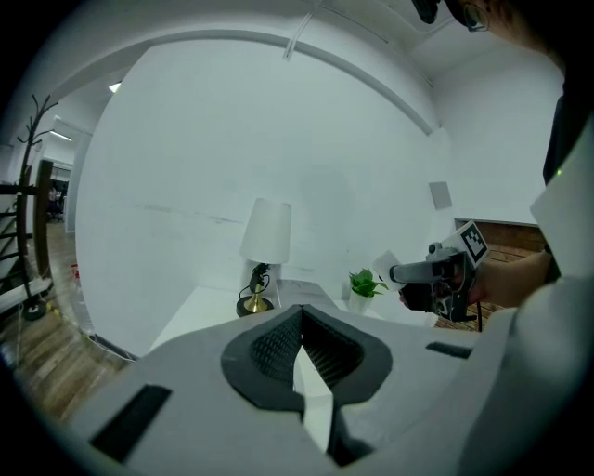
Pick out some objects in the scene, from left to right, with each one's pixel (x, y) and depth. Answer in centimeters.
white table lamp: [266, 237], 37.5 cm
green potted plant: [363, 285], 55.2 cm

